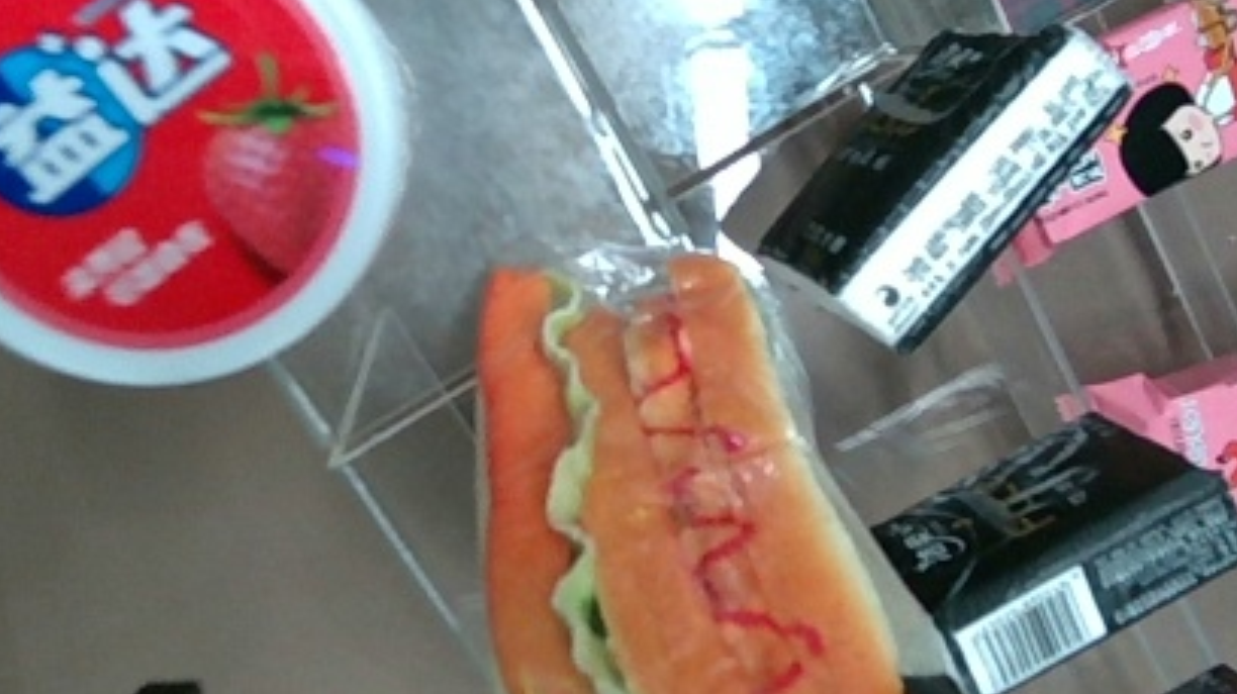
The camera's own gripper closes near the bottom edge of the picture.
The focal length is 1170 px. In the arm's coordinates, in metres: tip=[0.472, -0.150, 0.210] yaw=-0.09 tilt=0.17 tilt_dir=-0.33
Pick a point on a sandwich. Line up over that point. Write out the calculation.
Sandwich: pixel (686, 595)
Going straight down, the gripper lands at: (558, 690)
Gap right in the picture: about 0.014 m
Gap up in the picture: about 0.017 m
Picture right, in the arm's axes = (cos(yaw), sin(yaw)) = (cos(-0.09), sin(-0.09)) = (0.996, -0.090)
Picture up, in the arm's axes = (-sin(yaw), cos(yaw)) = (0.090, 0.996)
Move = gap right * picture right + gap up * picture up = 0.014 * (0.996, -0.090) + 0.017 * (0.090, 0.996) = (0.015, 0.016) m
New position = tip + move = (0.472, -0.150) + (0.015, 0.016) = (0.487, -0.134) m
Length of the move = sqrt(0.015^2 + 0.016^2) = 0.022 m
Already lined up (within 0.02 m)? 0.022 >= 0.02, so no
